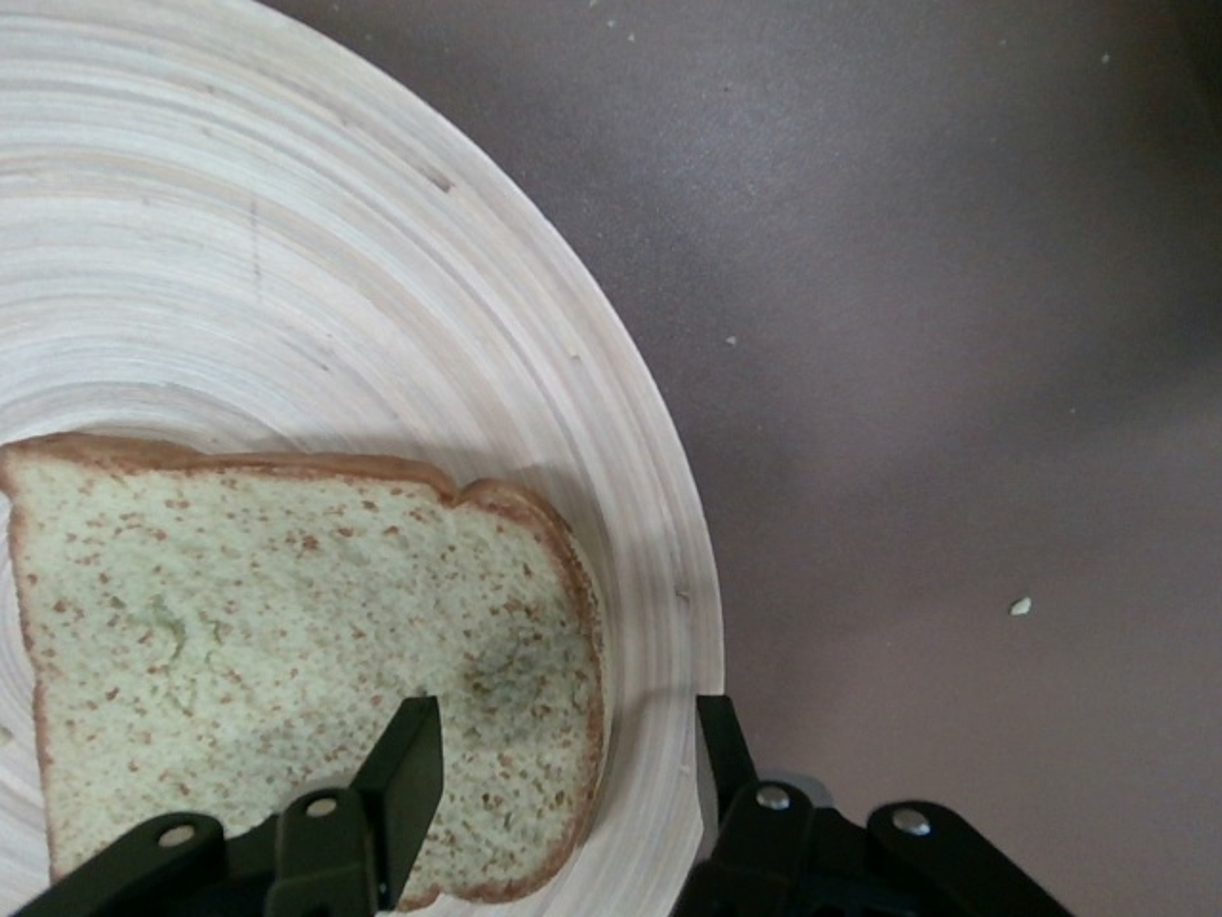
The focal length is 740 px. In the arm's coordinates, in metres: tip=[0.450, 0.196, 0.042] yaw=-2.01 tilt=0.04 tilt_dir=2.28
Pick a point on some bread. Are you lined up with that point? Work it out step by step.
Bread: pixel (235, 616)
Going straight down, the gripper lands at: (568, 724)
Error right in the picture ≈ -0.075 m
Error up in the picture ≈ 0.024 m
Picture right, in the arm's axes = (cos(yaw), sin(yaw)) = (cos(-2.01), sin(-2.01)) = (-0.425, -0.905)
Picture up, in the arm's axes = (-sin(yaw), cos(yaw)) = (0.905, -0.425)
Move = error right * picture right + error up * picture up = -0.075 * (-0.425, -0.905) + 0.024 * (0.905, -0.425) = (0.054, 0.058) m
Target = tip + move = (0.450, 0.196) + (0.054, 0.058) = (0.504, 0.254) m
Distance to move = sqrt(0.054^2 + 0.058^2) = 0.079 m
Lined up (within 0.02 m)? 0.079 >= 0.02, so no
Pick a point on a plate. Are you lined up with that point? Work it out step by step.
Plate: pixel (260, 253)
Going straight down, the gripper lands at: (568, 724)
Error right in the picture ≈ -0.065 m
Error up in the picture ≈ 0.105 m
Picture right, in the arm's axes = (cos(yaw), sin(yaw)) = (cos(-2.01), sin(-2.01)) = (-0.425, -0.905)
Picture up, in the arm's axes = (-sin(yaw), cos(yaw)) = (0.905, -0.425)
Move = error right * picture right + error up * picture up = -0.065 * (-0.425, -0.905) + 0.105 * (0.905, -0.425) = (0.123, 0.014) m
Target = tip + move = (0.450, 0.196) + (0.123, 0.014) = (0.573, 0.210) m
Distance to move = sqrt(0.123^2 + 0.014^2) = 0.124 m
Lined up (within 0.02 m)? 0.124 >= 0.02, so no
